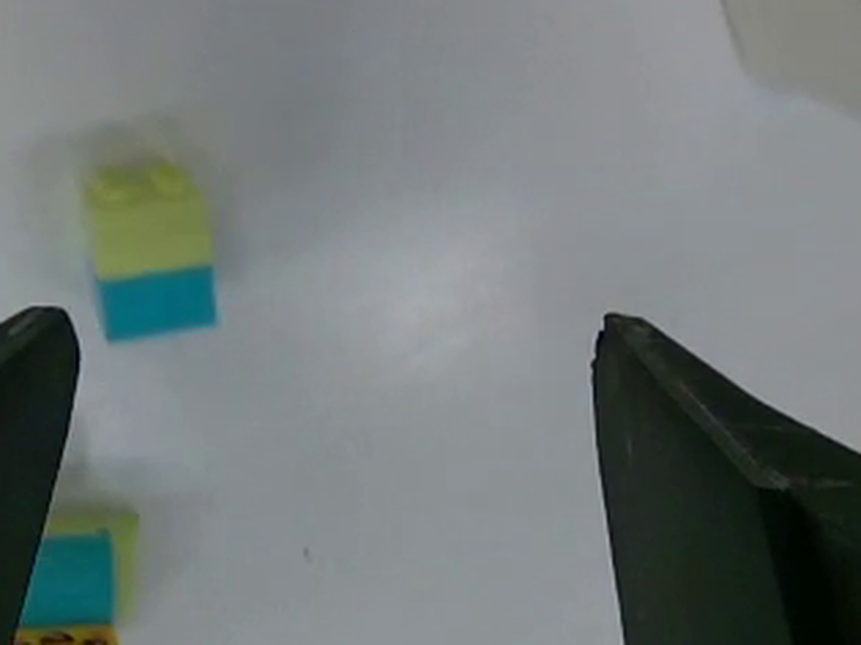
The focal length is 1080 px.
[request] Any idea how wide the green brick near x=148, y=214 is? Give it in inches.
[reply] Roughly 1.3 in.
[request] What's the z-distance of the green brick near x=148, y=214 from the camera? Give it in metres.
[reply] Roughly 0.292 m.
